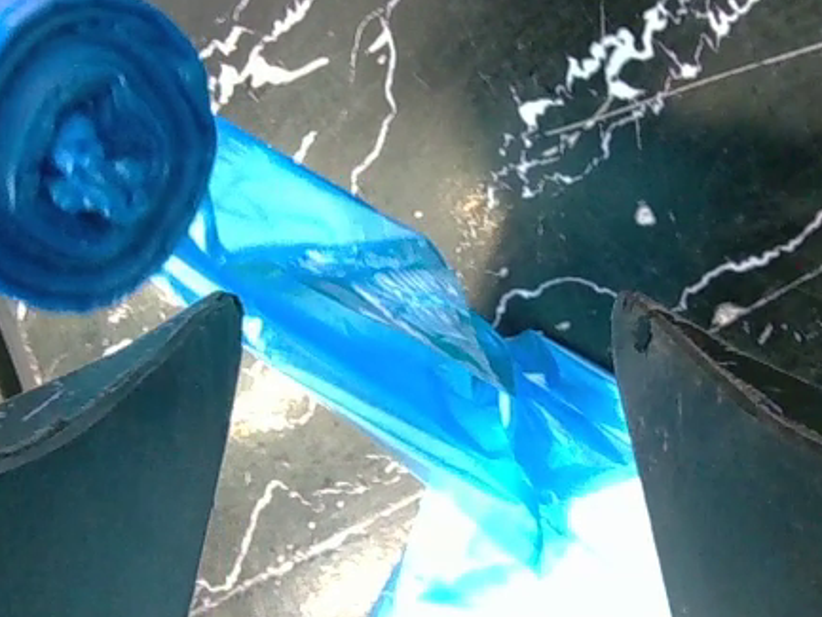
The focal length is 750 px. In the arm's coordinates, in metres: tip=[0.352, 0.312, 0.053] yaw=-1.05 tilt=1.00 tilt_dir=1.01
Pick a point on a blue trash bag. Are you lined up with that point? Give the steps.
Blue trash bag: pixel (33, 112)
Going straight down, the gripper lands at: (533, 291)
Error right in the image ~ 0.021 m (measured parallel to the ground, though from here the point appears left of the landing spot)
Error up in the image ~ 0.032 m
Image right, in the arm's axes = (cos(yaw), sin(yaw)) = (cos(-1.05), sin(-1.05)) = (0.498, -0.867)
Image up, in the arm's axes = (-sin(yaw), cos(yaw)) = (0.867, 0.498)
Move = error right * image right + error up * image up = 0.021 * (0.498, -0.867) + 0.032 * (0.867, 0.498) = (0.038, -0.002) m
Goal = tip + move = (0.352, 0.312) + (0.038, -0.002) = (0.390, 0.310) m
Length of the move = sqrt(0.038**2 + (-0.002)**2) = 0.038 m
Lined up (within 0.02 m)? 0.038 >= 0.02, so no
